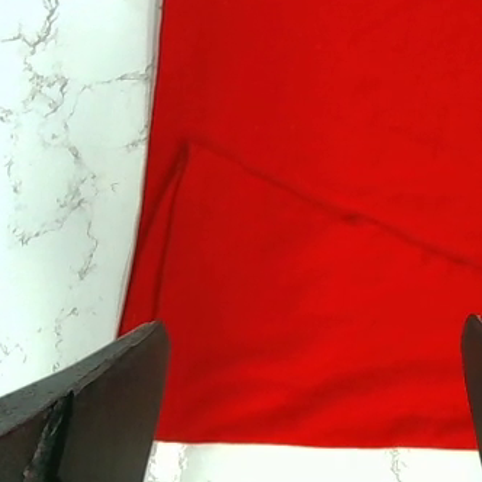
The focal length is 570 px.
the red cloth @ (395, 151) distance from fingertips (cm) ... 24.9
